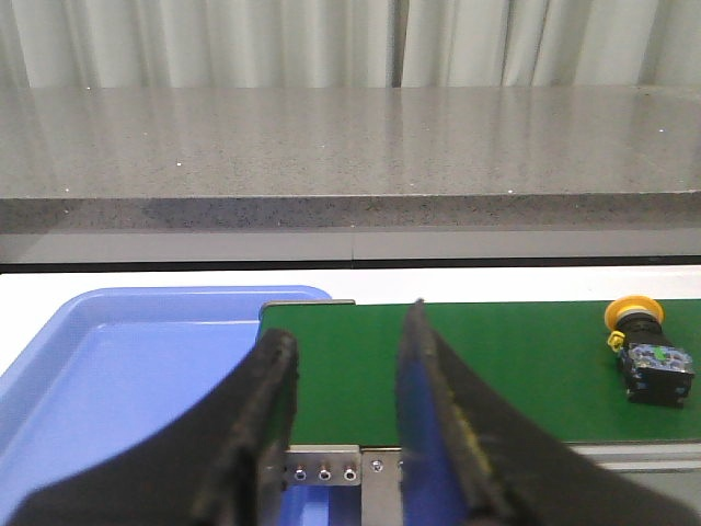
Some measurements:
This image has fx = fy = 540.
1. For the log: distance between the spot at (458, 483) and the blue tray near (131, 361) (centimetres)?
47.8 cm
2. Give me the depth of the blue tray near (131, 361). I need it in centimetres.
49.3 cm
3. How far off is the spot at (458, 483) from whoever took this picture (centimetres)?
7.3 cm
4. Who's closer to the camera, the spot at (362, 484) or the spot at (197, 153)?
the spot at (362, 484)
